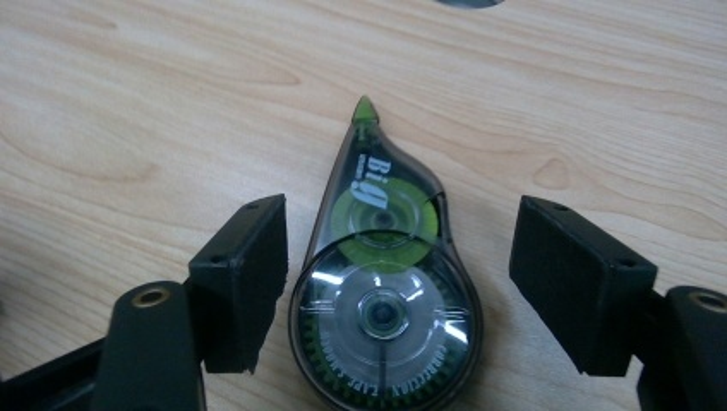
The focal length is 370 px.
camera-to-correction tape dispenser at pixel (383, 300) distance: 9.5 cm
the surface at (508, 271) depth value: 11.4 cm
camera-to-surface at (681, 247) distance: 11.8 cm
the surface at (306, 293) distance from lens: 9.9 cm
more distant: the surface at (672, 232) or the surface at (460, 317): the surface at (672, 232)
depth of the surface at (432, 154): 13.7 cm
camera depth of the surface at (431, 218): 10.7 cm
